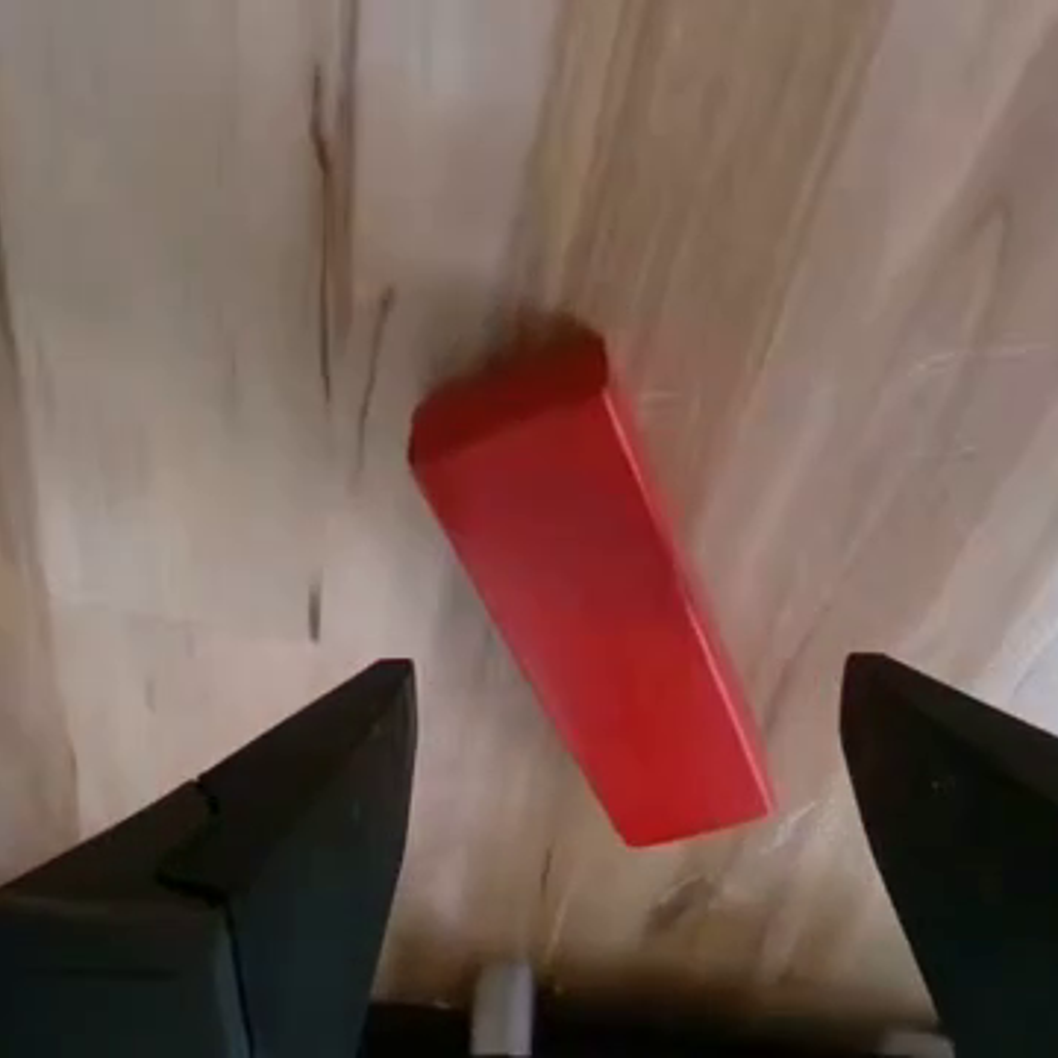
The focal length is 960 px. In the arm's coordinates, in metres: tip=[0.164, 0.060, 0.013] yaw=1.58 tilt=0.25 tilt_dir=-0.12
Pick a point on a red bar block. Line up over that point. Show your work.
Red bar block: at (521, 445)
Where the gripper would land: (638, 612)
Error right in the image ~ -0.014 m
Error up in the image ~ 0.024 m
Image right, in the arm's axes = (cos(yaw), sin(yaw)) = (cos(1.58), sin(1.58)) = (-0.009, 1.000)
Image up, in the arm's axes = (-sin(yaw), cos(yaw)) = (-1.000, -0.009)
Move = error right * image right + error up * image up = -0.014 * (-0.009, 1.000) + 0.024 * (-1.000, -0.009) = (-0.024, -0.014) m
Goal = tip + move = (0.164, 0.060) + (-0.024, -0.014) = (0.140, 0.046) m
Length of the move = sqrt((-0.024)**2 + (-0.014)**2) = 0.028 m
Lined up already (within 0.02 m)? 0.028 >= 0.02, so no
